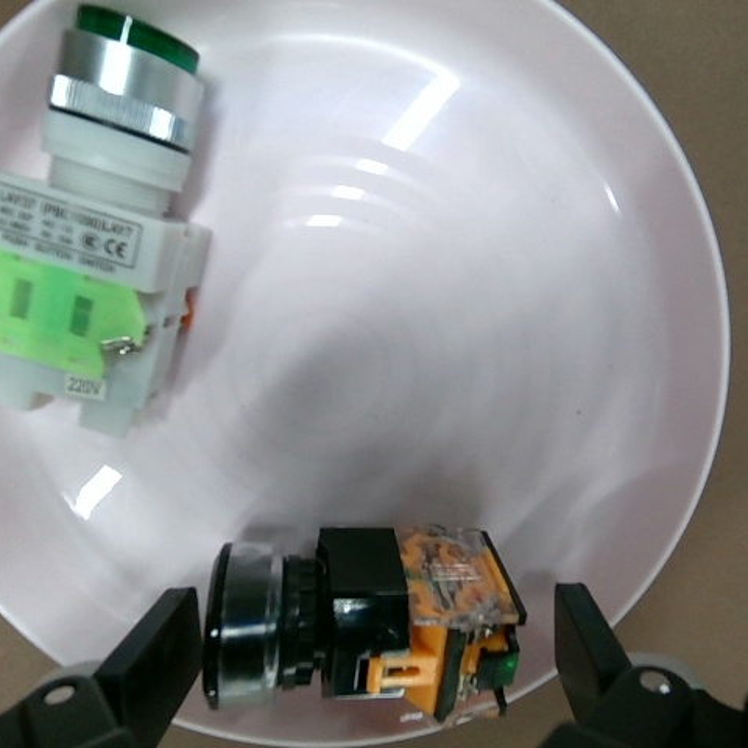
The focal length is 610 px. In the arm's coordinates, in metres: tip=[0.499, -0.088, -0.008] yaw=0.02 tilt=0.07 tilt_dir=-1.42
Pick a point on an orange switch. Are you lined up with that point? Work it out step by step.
Orange switch: at (368, 631)
Where the gripper would land: (376, 595)
Offset right in the image: about 0.000 m
Offset up in the image: about 0.013 m (measured in the arm's xy plane; from this camera angle, the point appears below the landing spot)
Image right, in the arm's axes = (cos(yaw), sin(yaw)) = (cos(0.02), sin(0.02)) = (1.000, 0.020)
Image up, in the arm's axes = (-sin(yaw), cos(yaw)) = (-0.020, 1.000)
Move = offset right * image right + offset up * image up = 0.000 * (1.000, 0.020) + 0.013 * (-0.020, 1.000) = (0.000, 0.013) m
Goal = tip + move = (0.499, -0.088) + (0.000, 0.013) = (0.499, -0.075) m
Length of the move = sqrt(0.000^2 + 0.013^2) = 0.013 m
Lined up (within 0.02 m)? 0.013 < 0.02, so yes
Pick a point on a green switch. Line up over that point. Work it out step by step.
Green switch: at (88, 234)
Where the gripper would land: (376, 595)
Offset right in the image: about -0.054 m
Offset up in the image: about 0.096 m
Image right, in the arm's axes = (cos(yaw), sin(yaw)) = (cos(0.02), sin(0.02)) = (1.000, 0.020)
Image up, in the arm's axes = (-sin(yaw), cos(yaw)) = (-0.020, 1.000)
Move = offset right * image right + offset up * image up = -0.054 * (1.000, 0.020) + 0.096 * (-0.020, 1.000) = (-0.056, 0.095) m
Goal = tip + move = (0.499, -0.088) + (-0.056, 0.095) = (0.443, 0.007) m
Length of the move = sqrt((-0.056)^2 + 0.095^2) = 0.110 m
Lined up before moving (within 0.02 m)? 0.110 >= 0.02, so no
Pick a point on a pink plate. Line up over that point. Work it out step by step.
Pink plate: at (429, 312)
Where the gripper would land: (376, 595)
Offset right in the image: about 0.016 m
Offset up in the image: about 0.077 m
Image right, in the arm's axes = (cos(yaw), sin(yaw)) = (cos(0.02), sin(0.02)) = (1.000, 0.020)
Image up, in the arm's axes = (-sin(yaw), cos(yaw)) = (-0.020, 1.000)
Move = offset right * image right + offset up * image up = 0.016 * (1.000, 0.020) + 0.077 * (-0.020, 1.000) = (0.014, 0.077) m
Goal = tip + move = (0.499, -0.088) + (0.014, 0.077) = (0.513, -0.011) m
Length of the move = sqrt(0.014^2 + 0.077^2) = 0.078 m
Lined up before moving (within 0.02 m)? 0.078 >= 0.02, so no
